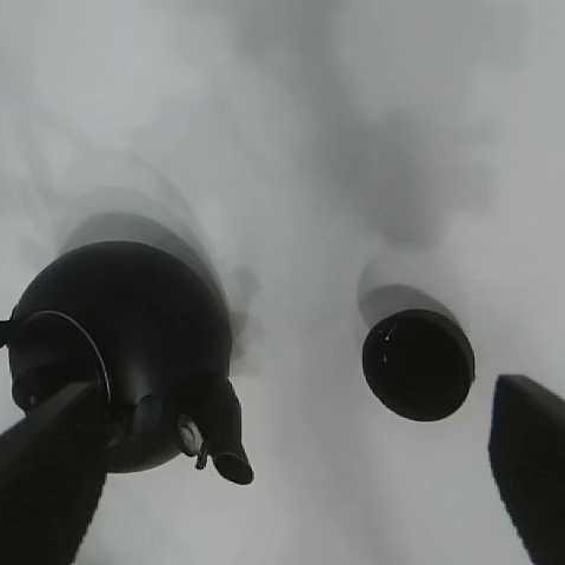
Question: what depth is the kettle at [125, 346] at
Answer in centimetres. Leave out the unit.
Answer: 29.2

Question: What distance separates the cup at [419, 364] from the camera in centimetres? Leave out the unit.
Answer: 31.2

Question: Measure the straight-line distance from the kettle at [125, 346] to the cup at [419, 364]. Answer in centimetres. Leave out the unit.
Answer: 15.2

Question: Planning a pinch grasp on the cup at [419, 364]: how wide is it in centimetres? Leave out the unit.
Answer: 5.7

